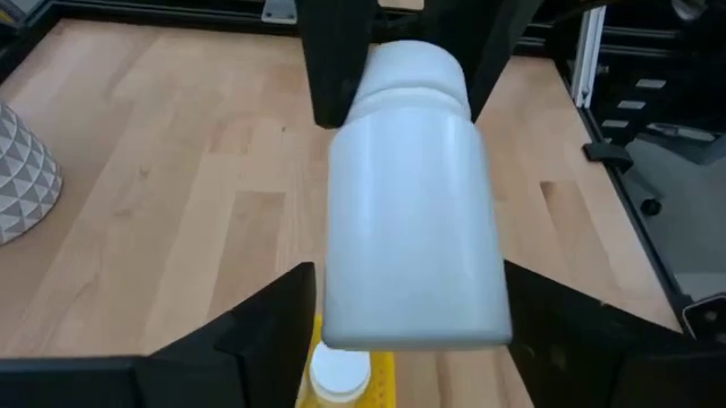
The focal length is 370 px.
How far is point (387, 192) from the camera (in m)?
0.07
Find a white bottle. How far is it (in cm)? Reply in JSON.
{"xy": [416, 287], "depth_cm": 6.5}
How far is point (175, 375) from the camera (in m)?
0.04
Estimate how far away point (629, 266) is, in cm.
36.2
